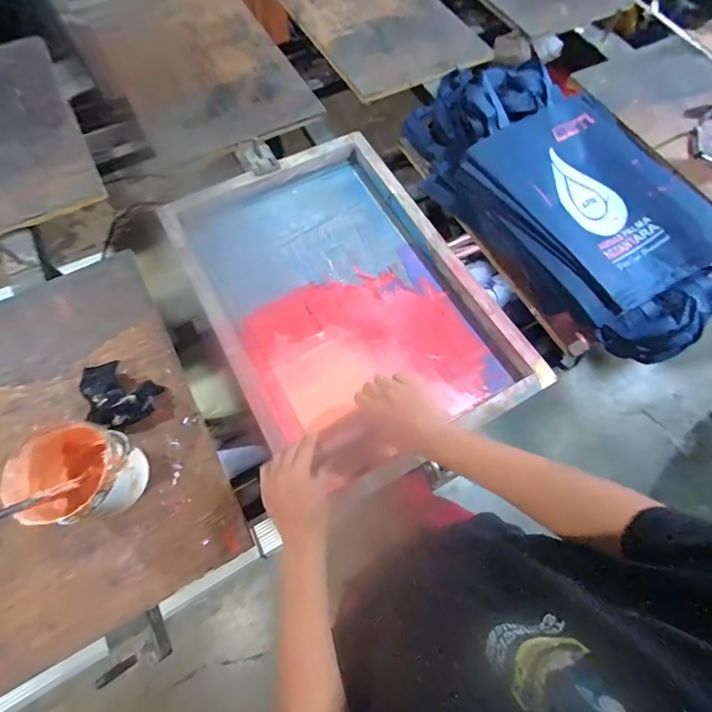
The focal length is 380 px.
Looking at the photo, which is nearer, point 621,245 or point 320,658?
point 320,658

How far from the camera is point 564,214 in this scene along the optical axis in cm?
71.6

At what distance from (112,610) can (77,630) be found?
0.050 m

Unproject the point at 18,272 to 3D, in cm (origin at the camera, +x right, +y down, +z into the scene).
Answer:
(-66.5, -16.4, 75.7)

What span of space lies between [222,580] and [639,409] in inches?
70.92

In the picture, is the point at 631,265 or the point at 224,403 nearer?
the point at 631,265

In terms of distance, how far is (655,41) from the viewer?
119.0 cm

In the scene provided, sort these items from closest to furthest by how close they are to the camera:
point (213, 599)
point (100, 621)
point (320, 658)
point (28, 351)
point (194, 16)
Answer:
point (320, 658) < point (100, 621) < point (28, 351) < point (194, 16) < point (213, 599)

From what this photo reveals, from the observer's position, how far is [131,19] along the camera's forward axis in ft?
3.557

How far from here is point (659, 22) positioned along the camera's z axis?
1.178 m

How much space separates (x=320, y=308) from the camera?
2.322 ft

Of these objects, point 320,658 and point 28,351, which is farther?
point 28,351

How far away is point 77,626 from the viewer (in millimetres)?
527

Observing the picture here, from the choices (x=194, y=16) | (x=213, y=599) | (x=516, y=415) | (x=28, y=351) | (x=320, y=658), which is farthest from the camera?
(x=516, y=415)

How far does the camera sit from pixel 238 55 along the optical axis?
99.7cm

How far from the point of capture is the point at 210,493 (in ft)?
1.902

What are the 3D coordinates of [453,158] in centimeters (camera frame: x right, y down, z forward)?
(19.9, -40.6, 78.8)

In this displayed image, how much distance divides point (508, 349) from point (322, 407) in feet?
1.108

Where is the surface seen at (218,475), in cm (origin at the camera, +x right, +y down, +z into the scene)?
(-21.1, 18.2, 58.7)

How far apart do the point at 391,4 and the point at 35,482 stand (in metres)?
1.434

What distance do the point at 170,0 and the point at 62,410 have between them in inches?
46.82

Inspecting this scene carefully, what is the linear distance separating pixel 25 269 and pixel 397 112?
2.103m

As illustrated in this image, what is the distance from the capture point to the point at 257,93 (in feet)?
3.095
